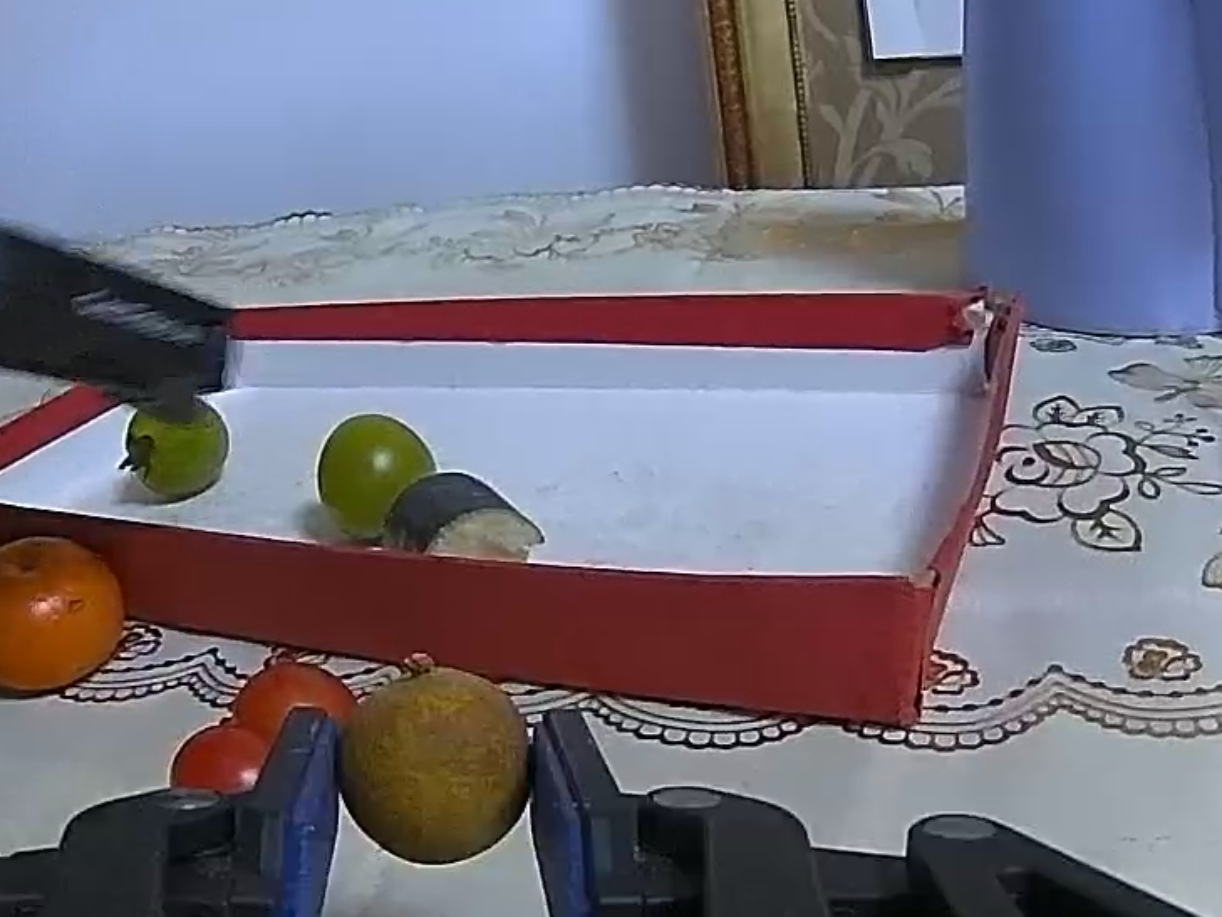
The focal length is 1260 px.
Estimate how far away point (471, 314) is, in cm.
47.9
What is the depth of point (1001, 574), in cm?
29.6
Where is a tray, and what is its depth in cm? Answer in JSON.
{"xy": [748, 483], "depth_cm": 36.7}
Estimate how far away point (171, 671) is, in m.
0.32
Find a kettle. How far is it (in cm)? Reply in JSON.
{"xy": [1149, 106], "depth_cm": 40.4}
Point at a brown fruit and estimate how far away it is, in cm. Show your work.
Location: (431, 748)
Edge pixels: (434, 669), (434, 862)
Apparent size = 862 − 669 = 193 px
Real size ≈ 2.1 cm
Depth = focal length × real size ÷ apparent size = 1260 × 2.1 ÷ 193 = 13.7 cm
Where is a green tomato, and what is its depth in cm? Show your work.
Location: (376, 438)
Edge pixels: (331, 510), (405, 424)
Apparent size = √((405 − 331)² + (510 − 424)²) = 113 px
Real size ≈ 3.3 cm
Depth = focal length × real size ÷ apparent size = 1260 × 3.3 ÷ 113 = 36.8 cm
